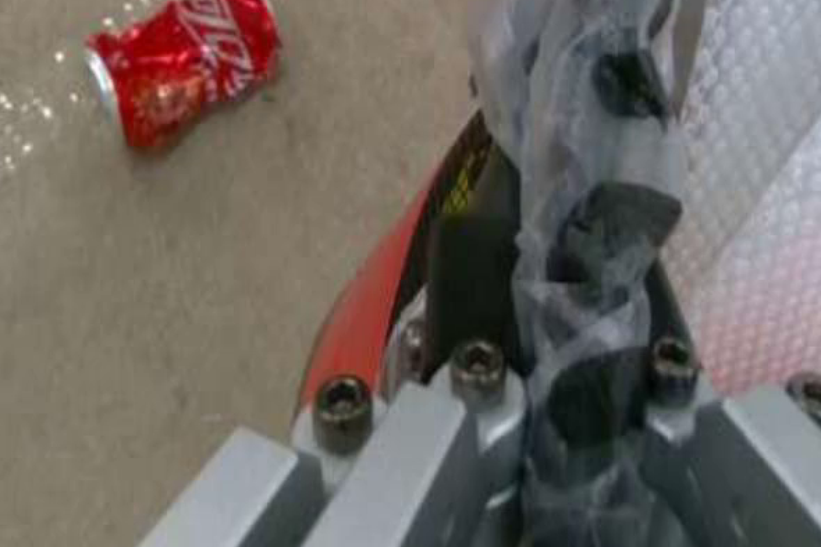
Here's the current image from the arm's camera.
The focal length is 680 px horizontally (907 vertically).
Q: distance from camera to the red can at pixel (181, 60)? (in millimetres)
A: 470 millimetres.
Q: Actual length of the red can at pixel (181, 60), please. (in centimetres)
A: 12.0 centimetres.
